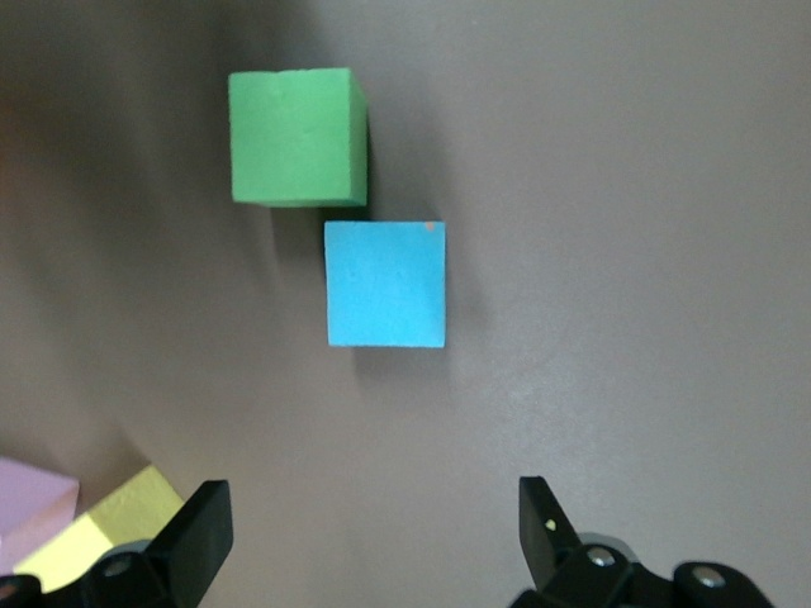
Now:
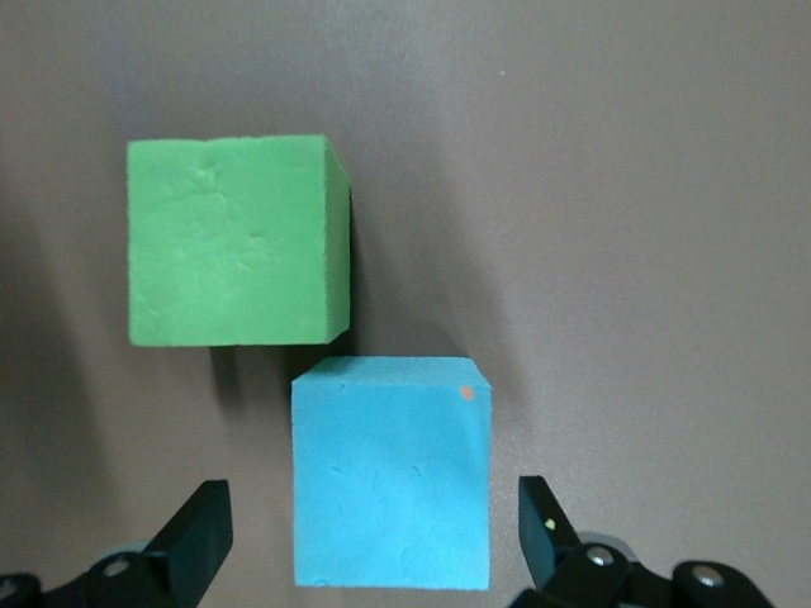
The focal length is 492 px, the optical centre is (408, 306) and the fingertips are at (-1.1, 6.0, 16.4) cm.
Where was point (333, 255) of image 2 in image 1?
[355, 144]
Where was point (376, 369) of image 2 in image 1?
[380, 223]
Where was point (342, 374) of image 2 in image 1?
[357, 221]
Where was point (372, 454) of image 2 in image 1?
[374, 266]
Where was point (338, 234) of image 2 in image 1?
[358, 135]
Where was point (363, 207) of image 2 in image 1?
[376, 122]
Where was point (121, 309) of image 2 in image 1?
[227, 180]
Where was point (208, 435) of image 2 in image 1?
[270, 277]
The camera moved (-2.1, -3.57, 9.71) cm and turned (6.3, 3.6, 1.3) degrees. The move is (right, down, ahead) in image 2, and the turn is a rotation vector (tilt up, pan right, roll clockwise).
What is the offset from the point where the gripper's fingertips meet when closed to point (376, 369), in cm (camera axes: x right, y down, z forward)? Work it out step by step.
In image 1: (380, 223)
Lens distortion: small
With the camera's turn undone = (380, 223) rotated by (-6.3, -3.6, -1.3) degrees = (348, 279)
Shift in y = 279 - 369 = -90 px
Pixels from centre = 279 - 306 = -27 px
Depth = (focal length · move down - pixels from centre · move ahead) / shift = (492 · (-3.57) - (-27) · 9.71) / (-90) = (-1756.44 - (-262.17)) / (-90) = -1494.27 / (-90) = 16.6 cm
Right of the camera = (x - centre x) · depth / focal length = (376 - 408) · 16.6 / 492 = -1.1 cm
Down from the camera = (y - centre y) · depth / focal length = (369 - 306) · 16.6 / 492 = 2.1 cm
Offset = (right, down, depth) - fingertips = (-1.1, 2.1, 16.6) - (-1.1, 6.0, 16.4) = (0.0, -3.9, 0.2) cm
Between the fingers? no
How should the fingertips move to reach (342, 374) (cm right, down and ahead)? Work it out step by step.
In image 1: (357, 221)
Lens distortion: small
With the camera's turn undone = (357, 221) rotated by (-6.3, -3.6, -1.3) degrees = (325, 277)
Shift in y = 277 - 374 = -97 px
Pixels from centre = 277 - 306 = -29 px
Depth = (focal length · move down - pixels from centre · move ahead) / shift = (492 · (-3.57) - (-29) · 9.71) / (-97) = (-1756.44 - (-281.59)) / (-97) = -1474.85 / (-97) = 15.2 cm
Right of the camera = (x - centre x) · depth / focal length = (342 - 408) · 15.2 / 492 = -2.0 cm
Down from the camera = (y - centre y) · depth / focal length = (374 - 306) · 15.2 / 492 = 2.1 cm
Offset = (right, down, depth) - fingertips = (-2.0, 2.1, 15.2) - (-1.1, 6.0, 16.4) = (-0.9, -3.9, -1.2) cm
Between the fingers? no
